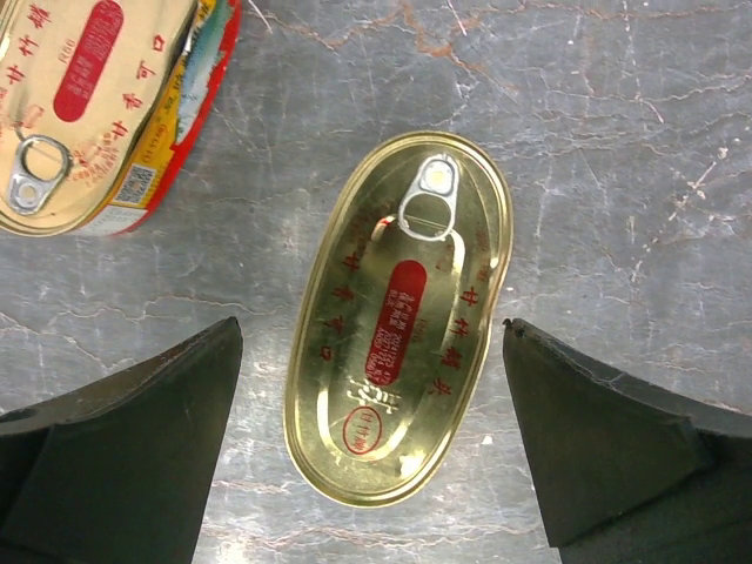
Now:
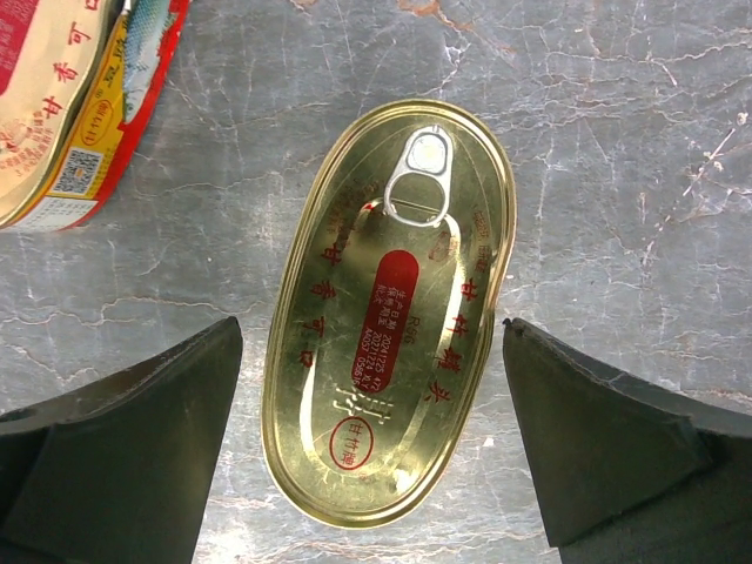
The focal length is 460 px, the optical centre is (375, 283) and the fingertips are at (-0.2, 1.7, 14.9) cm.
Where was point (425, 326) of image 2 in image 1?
[431, 327]
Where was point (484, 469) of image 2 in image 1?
[483, 465]
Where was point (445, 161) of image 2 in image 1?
[452, 184]
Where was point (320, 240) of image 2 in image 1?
[341, 249]
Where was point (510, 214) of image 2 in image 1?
[507, 231]
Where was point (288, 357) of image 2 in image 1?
[309, 351]
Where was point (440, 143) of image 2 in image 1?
[448, 169]
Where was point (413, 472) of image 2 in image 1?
[416, 458]
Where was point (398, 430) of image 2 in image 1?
[404, 420]
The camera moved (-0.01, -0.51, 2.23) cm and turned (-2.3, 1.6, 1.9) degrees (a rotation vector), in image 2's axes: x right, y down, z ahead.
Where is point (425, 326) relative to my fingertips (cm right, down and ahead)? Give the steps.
Match in image 1: (431, 327)
Lens distortion: small
Corrected for the turn = (431, 327) rotated by (2.3, -1.6, -1.9) degrees = (419, 307)
Parallax in y = 307 − 326 = -19 px
Pixels from centre = 307 − 283 = 24 px
Depth = (focal length × move down − pixels from centre × move ahead) / parallax = (460 × (-0.51) − 24 × 2.23) / (-19) = (-234.6 − 53.52) / (-19) = -288.12 / (-19) = 15.2 cm
Right of the camera = (x − centre x) × depth / focal length = (425 − 375) × 15.2 / 460 = 1.7 cm
Down from the camera = (y − centre y) × depth / focal length = (326 − 283) × 15.2 / 460 = 1.4 cm
Offset = (right, down, depth) − fingertips = (1.7, 1.4, 15.2) − (-0.2, 1.7, 14.9) = (1.9, -0.3, 0.3) cm
If I closed now, would that point be between the fingertips? yes
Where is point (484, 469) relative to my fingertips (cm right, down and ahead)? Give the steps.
Match in image 1: (483, 465)
Lens distortion: small
Corrected for the turn = (483, 465) rotated by (2.3, -1.6, -1.9) degrees = (474, 440)
Parallax in y = 440 − 469 = -29 px
Pixels from centre = 440 − 283 = 157 px
Depth = (focal length × move down − pixels from centre × move ahead) / parallax = (460 × (-0.51) − 157 × 2.23) / (-29) = (-234.6 − 350.11) / (-29) = -584.71 / (-29) = 20.2 cm
Right of the camera = (x − centre x) × depth / focal length = (484 − 375) × 20.2 / 460 = 4.8 cm
Down from the camera = (y − centre y) × depth / focal length = (469 − 283) × 20.2 / 460 = 8.2 cm
Offset = (right, down, depth) − fingertips = (4.8, 8.2, 20.2) − (-0.2, 1.7, 14.9) = (5.0, 6.5, 5.3) cm
If I closed now, would that point be between the fingertips? no
